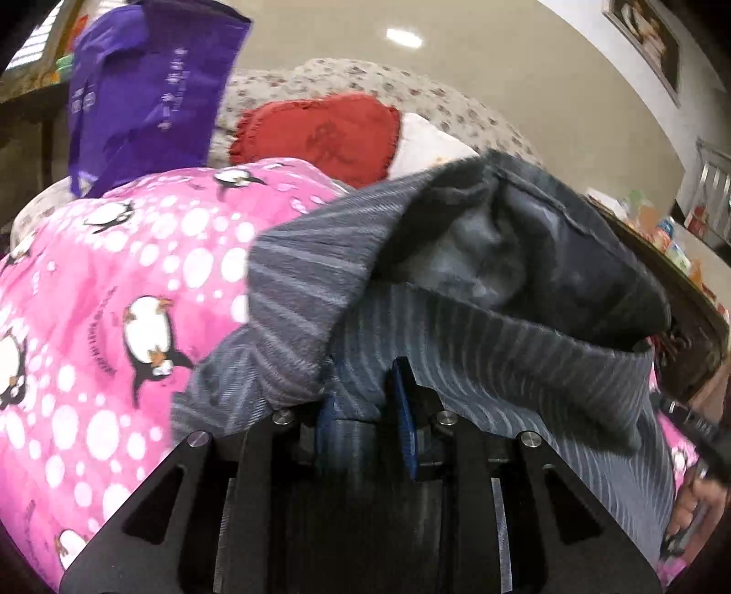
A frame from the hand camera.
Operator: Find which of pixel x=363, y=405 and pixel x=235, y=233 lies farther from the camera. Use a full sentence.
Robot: Out of pixel x=363, y=405 and pixel x=235, y=233, the one further from the camera is pixel x=235, y=233.
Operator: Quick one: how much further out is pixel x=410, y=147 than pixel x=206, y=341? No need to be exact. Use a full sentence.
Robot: Pixel x=410, y=147 sits deeper in the scene than pixel x=206, y=341, by 491 mm.
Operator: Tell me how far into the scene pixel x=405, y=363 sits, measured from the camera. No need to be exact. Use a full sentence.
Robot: The estimated depth of pixel x=405, y=363 from the camera is 114 mm.
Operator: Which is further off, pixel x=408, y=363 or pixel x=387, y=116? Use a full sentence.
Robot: Ranking pixel x=408, y=363 and pixel x=387, y=116 by depth, the farther comes out as pixel x=387, y=116.
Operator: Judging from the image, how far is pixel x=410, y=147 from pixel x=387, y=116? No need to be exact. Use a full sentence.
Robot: The segment joining pixel x=410, y=147 and pixel x=387, y=116 has a length of 112 mm.
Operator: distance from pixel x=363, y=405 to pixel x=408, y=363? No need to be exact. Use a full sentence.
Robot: The direct distance between pixel x=363, y=405 and pixel x=408, y=363 works out to 27 mm.
